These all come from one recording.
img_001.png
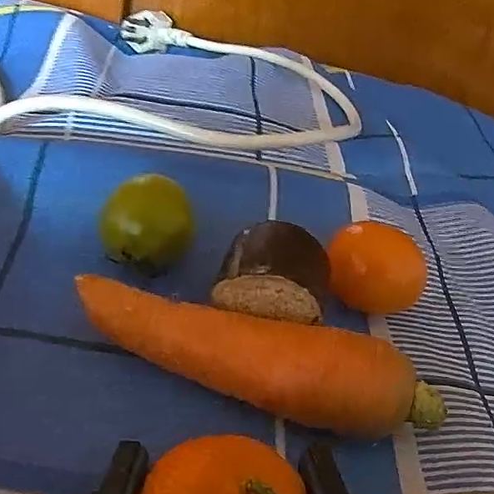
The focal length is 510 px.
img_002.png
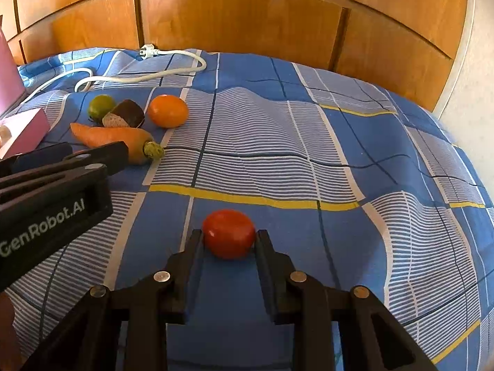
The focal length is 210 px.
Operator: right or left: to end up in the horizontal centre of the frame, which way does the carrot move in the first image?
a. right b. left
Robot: b
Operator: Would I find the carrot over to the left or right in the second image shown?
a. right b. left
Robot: b
